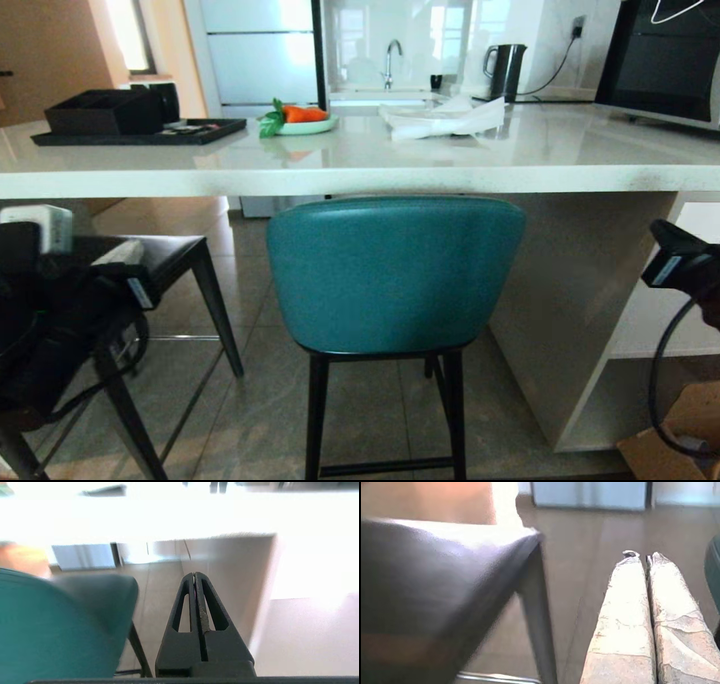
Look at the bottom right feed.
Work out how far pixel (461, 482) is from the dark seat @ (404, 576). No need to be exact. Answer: approx. 2.1 m
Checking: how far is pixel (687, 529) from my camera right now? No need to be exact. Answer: approx. 1.8 m
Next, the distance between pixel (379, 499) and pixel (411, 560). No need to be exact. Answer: approx. 2.0 m
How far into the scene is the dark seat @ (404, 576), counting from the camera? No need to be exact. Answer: approx. 0.5 m
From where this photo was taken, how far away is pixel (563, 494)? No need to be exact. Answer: approx. 2.1 m
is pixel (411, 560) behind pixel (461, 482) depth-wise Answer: no
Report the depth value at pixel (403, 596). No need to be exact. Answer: approx. 0.5 m
